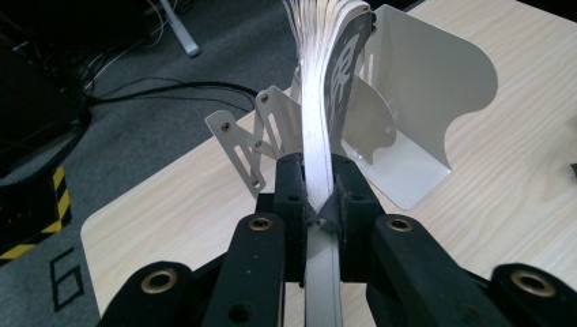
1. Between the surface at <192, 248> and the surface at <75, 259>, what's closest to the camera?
The surface at <192, 248>.
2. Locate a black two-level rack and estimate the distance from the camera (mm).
I don't see a black two-level rack.
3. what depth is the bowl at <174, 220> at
I don't see a bowl.
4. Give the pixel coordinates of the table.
<170, 205>
